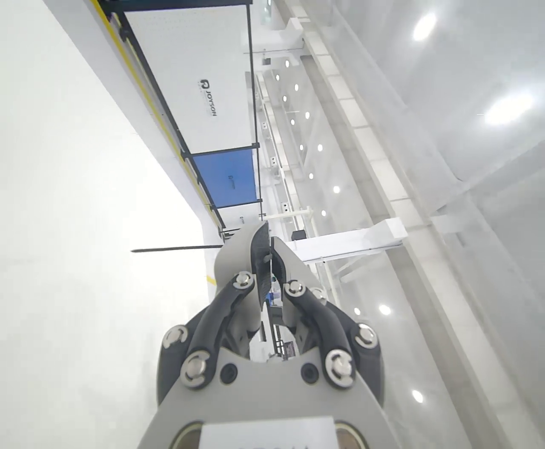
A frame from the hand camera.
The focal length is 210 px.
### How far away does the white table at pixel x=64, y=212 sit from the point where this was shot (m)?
approx. 0.22 m

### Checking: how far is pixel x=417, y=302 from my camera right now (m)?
approx. 3.36 m

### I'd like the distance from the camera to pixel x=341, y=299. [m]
approx. 5.40 m

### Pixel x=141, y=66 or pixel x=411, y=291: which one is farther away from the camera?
pixel x=411, y=291

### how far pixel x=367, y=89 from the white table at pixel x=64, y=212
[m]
approx. 5.24 m

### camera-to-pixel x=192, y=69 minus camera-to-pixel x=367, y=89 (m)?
approx. -2.17 m

